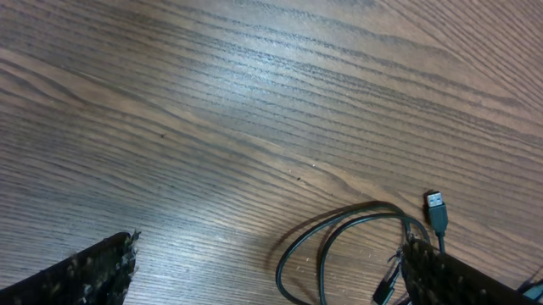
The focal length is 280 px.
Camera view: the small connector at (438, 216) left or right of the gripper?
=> Right.
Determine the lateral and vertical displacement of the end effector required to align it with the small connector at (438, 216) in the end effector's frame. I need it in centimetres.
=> Right by 15.8 cm, then down by 9.6 cm.
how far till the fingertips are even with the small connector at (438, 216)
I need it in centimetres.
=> Approximately 13.7 cm.
